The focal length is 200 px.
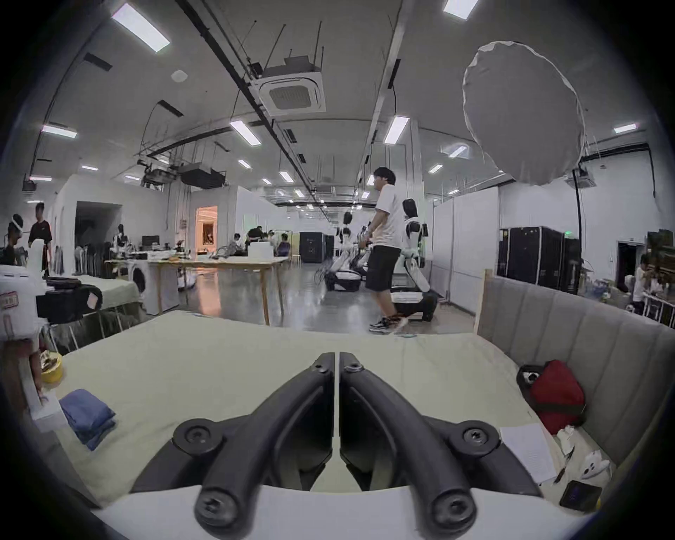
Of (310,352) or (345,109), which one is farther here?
(345,109)

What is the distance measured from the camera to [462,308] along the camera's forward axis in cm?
265.4

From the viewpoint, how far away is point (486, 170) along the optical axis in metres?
6.310

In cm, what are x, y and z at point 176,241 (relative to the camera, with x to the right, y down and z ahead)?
(-599.2, -107.9, 579.7)

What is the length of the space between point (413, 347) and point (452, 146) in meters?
7.853

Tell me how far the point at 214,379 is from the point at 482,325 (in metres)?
1.287

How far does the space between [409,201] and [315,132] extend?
222.58 inches

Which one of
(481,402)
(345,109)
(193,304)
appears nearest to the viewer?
(481,402)

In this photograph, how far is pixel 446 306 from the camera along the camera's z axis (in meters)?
2.955

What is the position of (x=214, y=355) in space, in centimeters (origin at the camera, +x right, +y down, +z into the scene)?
(-52.8, 36.4, 69.9)

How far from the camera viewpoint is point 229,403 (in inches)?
17.91

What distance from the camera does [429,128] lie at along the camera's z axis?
5012 millimetres

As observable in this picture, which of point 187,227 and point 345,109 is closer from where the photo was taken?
point 345,109

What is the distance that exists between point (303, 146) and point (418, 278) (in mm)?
7155

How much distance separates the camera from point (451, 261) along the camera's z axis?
3.002m

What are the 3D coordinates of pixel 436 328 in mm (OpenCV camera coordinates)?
(1163, 685, 2100)

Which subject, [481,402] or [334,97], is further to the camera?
[334,97]

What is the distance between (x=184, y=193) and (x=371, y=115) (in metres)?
7.206

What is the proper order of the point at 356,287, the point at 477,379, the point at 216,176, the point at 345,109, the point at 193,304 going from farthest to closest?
the point at 216,176
the point at 345,109
the point at 356,287
the point at 193,304
the point at 477,379

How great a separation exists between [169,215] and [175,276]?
5533 mm

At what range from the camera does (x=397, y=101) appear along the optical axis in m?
3.939

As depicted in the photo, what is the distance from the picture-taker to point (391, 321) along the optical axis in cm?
213.9

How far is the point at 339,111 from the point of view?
15.505 feet
